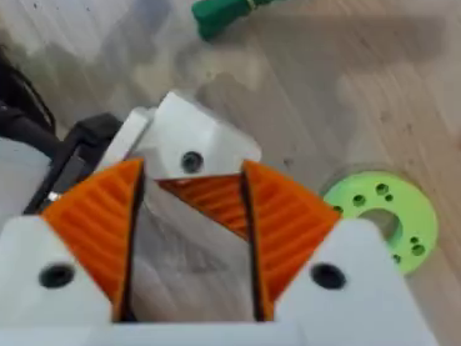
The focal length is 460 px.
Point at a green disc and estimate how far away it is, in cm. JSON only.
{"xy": [369, 191], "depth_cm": 35.7}
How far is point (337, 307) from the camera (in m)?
0.105
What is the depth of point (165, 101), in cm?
21.0
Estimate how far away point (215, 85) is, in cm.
37.6
